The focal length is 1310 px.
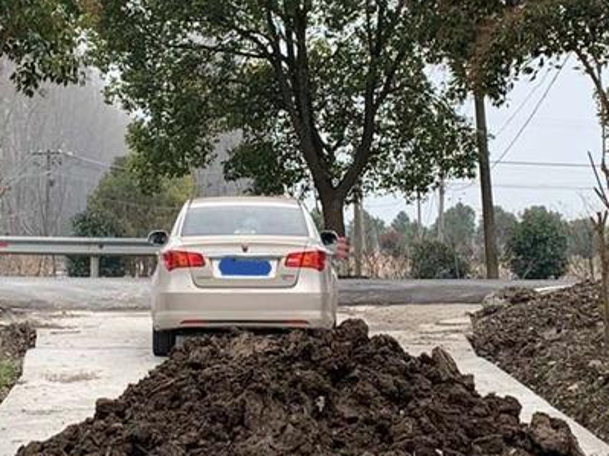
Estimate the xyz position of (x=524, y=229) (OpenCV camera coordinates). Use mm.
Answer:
(5188, 34, 31018)

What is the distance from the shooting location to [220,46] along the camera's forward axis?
28.6 m

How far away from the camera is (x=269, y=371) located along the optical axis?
307 inches

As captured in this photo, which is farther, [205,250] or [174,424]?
[205,250]

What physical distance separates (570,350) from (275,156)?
18962 mm

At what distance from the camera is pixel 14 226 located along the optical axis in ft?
183

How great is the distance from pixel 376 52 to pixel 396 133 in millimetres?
2223

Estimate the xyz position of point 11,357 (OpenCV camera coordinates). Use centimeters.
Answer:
(-286, 126, 1273)

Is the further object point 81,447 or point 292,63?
point 292,63

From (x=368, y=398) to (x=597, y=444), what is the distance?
1.63m

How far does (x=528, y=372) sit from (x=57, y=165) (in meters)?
45.7

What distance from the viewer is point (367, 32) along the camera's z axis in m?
29.0

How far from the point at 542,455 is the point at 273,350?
237 centimetres

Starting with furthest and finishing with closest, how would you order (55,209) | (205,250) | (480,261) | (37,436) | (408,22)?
(55,209), (480,261), (408,22), (205,250), (37,436)

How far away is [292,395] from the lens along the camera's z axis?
7.42 metres

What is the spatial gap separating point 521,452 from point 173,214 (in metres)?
33.8

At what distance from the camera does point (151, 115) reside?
2831cm

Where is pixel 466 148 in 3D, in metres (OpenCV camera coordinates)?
(3.71, -1.82, 30.06)

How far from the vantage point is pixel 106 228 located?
35.7m

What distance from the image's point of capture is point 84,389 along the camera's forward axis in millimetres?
10451

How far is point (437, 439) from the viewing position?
6.90 metres

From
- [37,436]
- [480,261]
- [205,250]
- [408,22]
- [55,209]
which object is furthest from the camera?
[55,209]

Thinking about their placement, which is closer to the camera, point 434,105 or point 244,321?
point 244,321
